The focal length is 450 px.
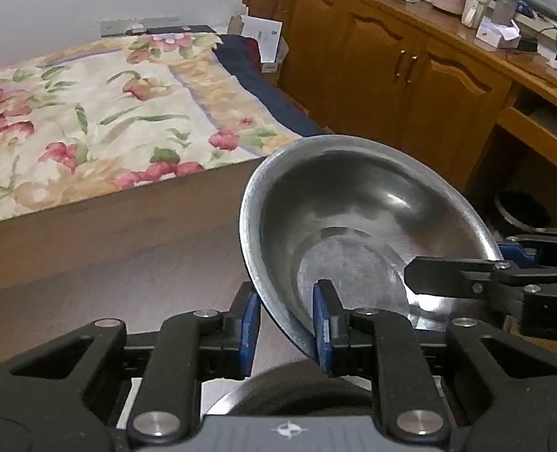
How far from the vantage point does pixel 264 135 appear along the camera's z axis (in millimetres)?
1007

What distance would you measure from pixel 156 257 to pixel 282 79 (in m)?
1.788

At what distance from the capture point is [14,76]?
3.389 ft

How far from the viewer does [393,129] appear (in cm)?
150.7

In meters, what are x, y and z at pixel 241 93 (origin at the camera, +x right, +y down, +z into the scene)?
(-0.099, -0.348, 1.140)

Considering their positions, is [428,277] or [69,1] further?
[69,1]

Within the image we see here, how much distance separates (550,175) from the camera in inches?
54.61

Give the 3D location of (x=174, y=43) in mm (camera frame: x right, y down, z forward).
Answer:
(-326, -558, 1276)

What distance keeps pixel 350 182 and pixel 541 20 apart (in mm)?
1570

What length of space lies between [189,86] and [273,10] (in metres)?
1.008

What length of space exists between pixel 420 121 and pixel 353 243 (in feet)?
4.325

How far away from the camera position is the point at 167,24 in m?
1.962

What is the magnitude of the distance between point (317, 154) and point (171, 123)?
847 millimetres

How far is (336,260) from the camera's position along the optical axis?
0.652ft

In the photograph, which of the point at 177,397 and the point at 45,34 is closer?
the point at 177,397

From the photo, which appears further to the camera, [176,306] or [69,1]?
[69,1]

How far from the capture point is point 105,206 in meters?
0.365

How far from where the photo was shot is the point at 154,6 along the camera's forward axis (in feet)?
6.123

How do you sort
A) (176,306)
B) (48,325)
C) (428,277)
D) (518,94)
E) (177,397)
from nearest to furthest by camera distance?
(177,397)
(428,277)
(48,325)
(176,306)
(518,94)

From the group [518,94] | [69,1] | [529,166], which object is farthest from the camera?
[69,1]

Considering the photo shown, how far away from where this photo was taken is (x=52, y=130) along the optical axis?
877 millimetres

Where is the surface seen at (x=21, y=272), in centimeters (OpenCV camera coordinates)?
(-19.2, 3.8, 29.4)

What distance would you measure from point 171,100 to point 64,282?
836 millimetres
